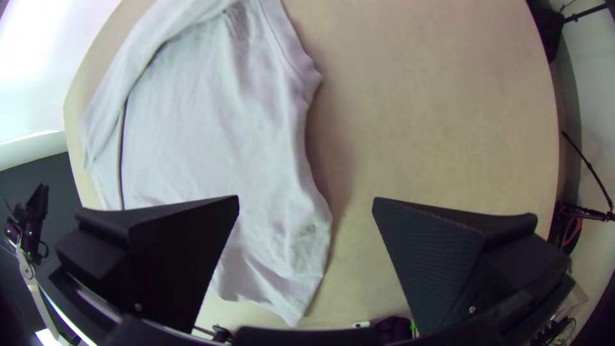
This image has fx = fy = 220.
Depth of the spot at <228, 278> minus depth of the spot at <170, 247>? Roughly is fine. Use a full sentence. Compared with the spot at <170, 247>, the spot at <228, 278> is farther from the lens by 9 inches.
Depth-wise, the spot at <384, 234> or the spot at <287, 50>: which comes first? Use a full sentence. Checking the spot at <384, 234> against the spot at <287, 50>, the one with less depth is the spot at <384, 234>.
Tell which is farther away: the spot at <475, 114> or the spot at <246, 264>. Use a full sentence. Of the spot at <475, 114> and the spot at <246, 264>, the one sitting further away is the spot at <246, 264>.
